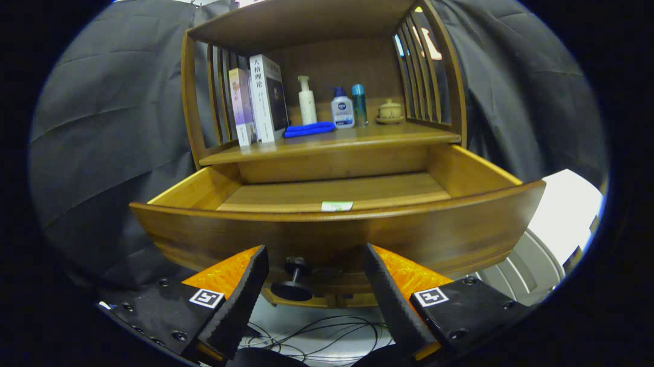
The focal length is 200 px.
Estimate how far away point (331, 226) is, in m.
0.133
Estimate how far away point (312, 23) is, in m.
0.394
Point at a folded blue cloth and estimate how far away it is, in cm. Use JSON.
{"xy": [309, 129], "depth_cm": 49.7}
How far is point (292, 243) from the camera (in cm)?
14.4
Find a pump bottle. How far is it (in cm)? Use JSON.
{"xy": [306, 101], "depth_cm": 52.8}
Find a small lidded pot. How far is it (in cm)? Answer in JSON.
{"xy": [390, 110], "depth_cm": 50.8}
